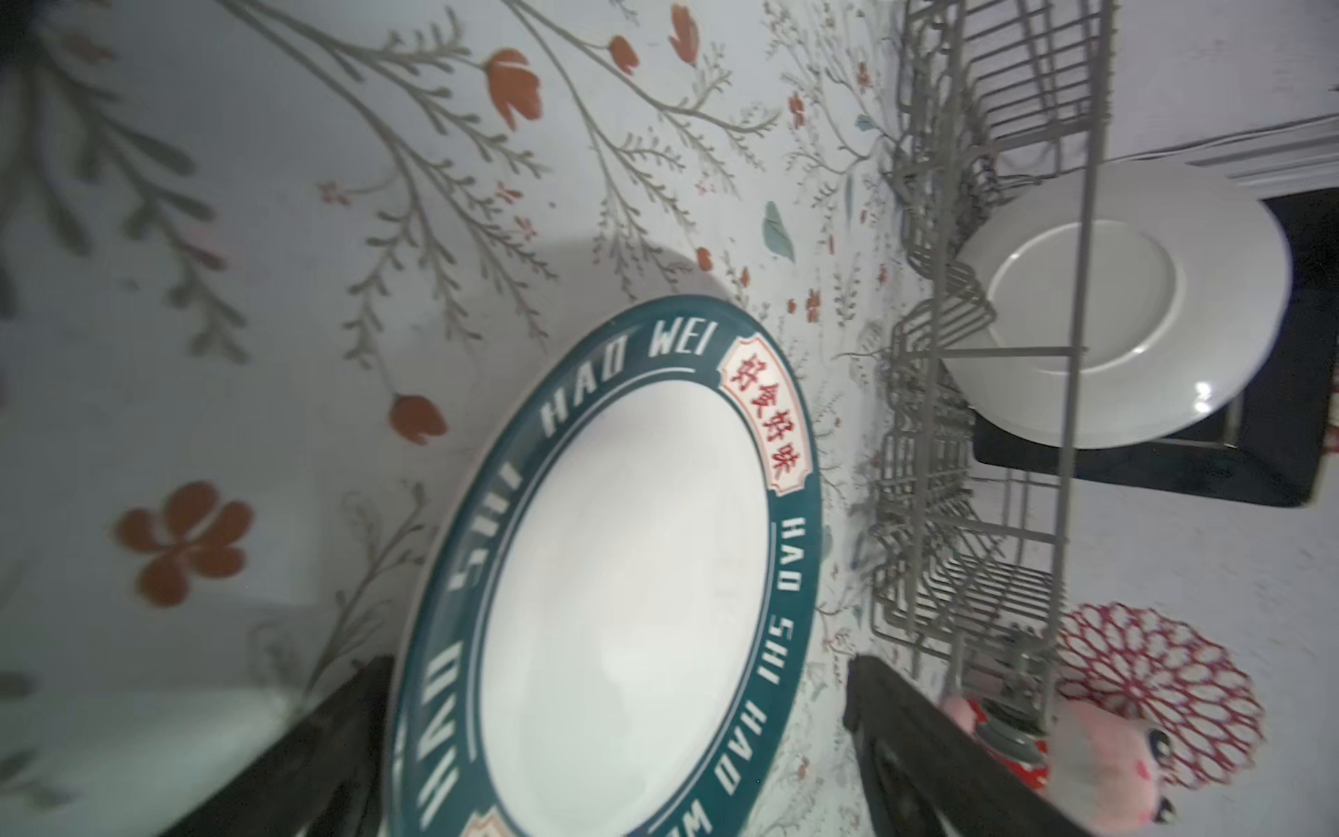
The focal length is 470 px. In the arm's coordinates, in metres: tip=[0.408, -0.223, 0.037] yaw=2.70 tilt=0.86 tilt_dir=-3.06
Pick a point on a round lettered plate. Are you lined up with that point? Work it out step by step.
Round lettered plate: at (623, 579)
Spot straight below the gripper: (556, 627)
Offset right in the image ≈ 0.022 m
Offset up in the image ≈ 0.004 m
Image right, in the arm's axes = (cos(yaw), sin(yaw)) = (cos(2.70), sin(2.70)) = (-0.904, 0.427)
Image up, in the arm's axes = (-sin(yaw), cos(yaw)) = (-0.427, -0.904)
Move = offset right × image right + offset up × image up = 0.022 × (-0.904, 0.427) + 0.004 × (-0.427, -0.904) = (-0.022, 0.006) m
Goal = tip + move = (0.408, -0.223) + (-0.022, 0.006) = (0.386, -0.217) m
Length of the move = √((-0.022)² + 0.006²) = 0.023 m
Lined up (within 0.02 m)? 0.023 ≥ 0.02, so no
